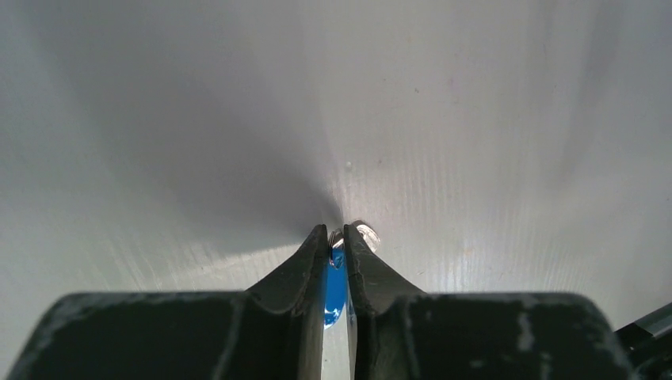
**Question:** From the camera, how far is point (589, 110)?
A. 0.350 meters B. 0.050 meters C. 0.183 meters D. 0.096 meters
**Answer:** C

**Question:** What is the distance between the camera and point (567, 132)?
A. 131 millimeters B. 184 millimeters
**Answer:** B

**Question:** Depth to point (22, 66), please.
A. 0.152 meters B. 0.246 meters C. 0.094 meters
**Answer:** C

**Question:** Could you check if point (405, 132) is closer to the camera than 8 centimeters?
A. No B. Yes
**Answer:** A

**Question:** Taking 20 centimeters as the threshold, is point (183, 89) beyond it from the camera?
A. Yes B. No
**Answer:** B

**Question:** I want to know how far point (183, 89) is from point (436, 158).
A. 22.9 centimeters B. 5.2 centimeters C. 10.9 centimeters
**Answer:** C

